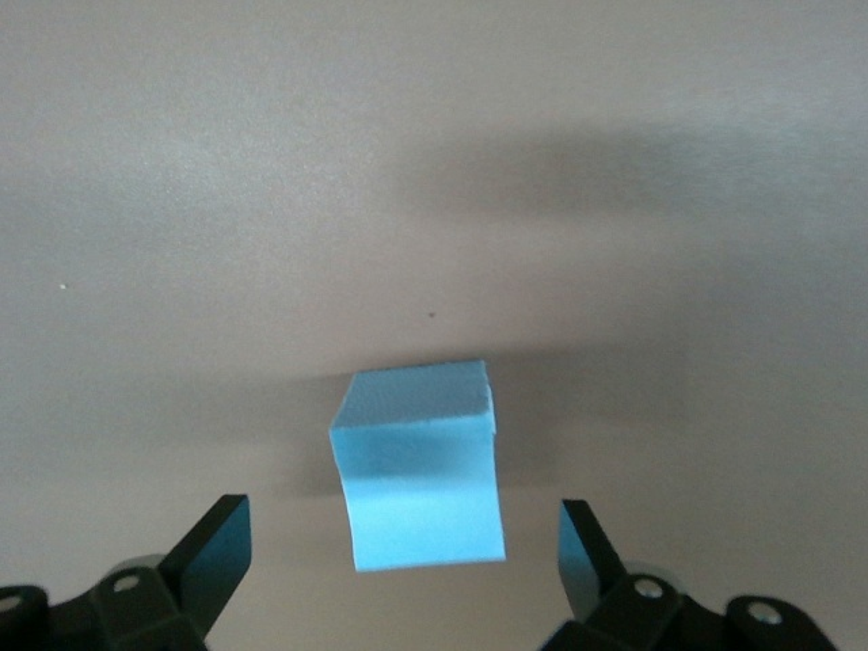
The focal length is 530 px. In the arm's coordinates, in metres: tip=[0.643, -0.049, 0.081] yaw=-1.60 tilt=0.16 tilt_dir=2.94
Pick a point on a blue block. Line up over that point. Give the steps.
Blue block: pixel (418, 468)
Spot straight below the gripper: (411, 488)
Offset right in the picture ≈ 0.004 m
Offset up in the picture ≈ 0.008 m
Picture right, in the arm's axes = (cos(yaw), sin(yaw)) = (cos(-1.60), sin(-1.60)) = (-0.029, -1.000)
Picture up, in the arm's axes = (-sin(yaw), cos(yaw)) = (1.000, -0.029)
Move = offset right · picture right + offset up · picture up = 0.004 · (-0.029, -1.000) + 0.008 · (1.000, -0.029) = (0.008, -0.004) m
Target = tip + move = (0.643, -0.049) + (0.008, -0.004) = (0.651, -0.053) m
Distance to move = √(0.008² + (-0.004)²) = 0.009 m
Lined up already (within 0.02 m)? 0.009 < 0.02, so yes
